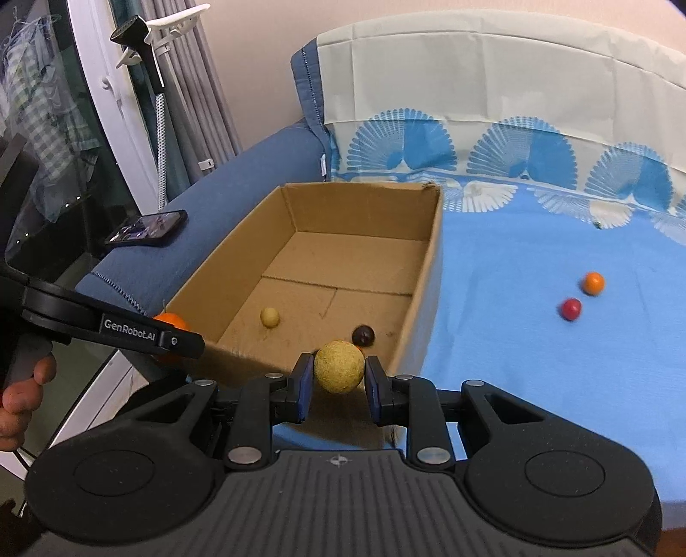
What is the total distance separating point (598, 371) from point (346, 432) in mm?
319

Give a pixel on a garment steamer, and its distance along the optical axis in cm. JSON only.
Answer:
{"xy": [150, 64], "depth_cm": 59.9}

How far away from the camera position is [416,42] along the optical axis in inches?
21.58

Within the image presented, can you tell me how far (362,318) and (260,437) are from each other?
358 millimetres

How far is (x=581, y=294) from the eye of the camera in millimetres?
388

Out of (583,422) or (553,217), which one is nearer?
(583,422)

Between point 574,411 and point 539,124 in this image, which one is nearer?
point 574,411

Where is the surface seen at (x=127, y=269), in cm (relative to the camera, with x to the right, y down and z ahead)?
(-29.7, -2.6, 38.1)

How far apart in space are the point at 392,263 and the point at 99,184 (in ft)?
5.466

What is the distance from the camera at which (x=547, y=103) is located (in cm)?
50.2

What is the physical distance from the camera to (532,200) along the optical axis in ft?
1.894

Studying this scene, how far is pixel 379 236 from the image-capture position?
0.542 m

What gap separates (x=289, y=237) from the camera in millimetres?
583

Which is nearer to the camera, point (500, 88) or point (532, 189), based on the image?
point (500, 88)

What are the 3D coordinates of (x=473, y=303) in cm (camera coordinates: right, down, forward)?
(19.0, 2.3, 43.1)

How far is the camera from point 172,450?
2.14 inches

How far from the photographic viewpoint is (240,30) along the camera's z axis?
2.568 feet

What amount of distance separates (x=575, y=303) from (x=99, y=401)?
1394 mm

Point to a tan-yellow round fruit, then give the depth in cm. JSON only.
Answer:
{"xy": [339, 366], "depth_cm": 12.8}
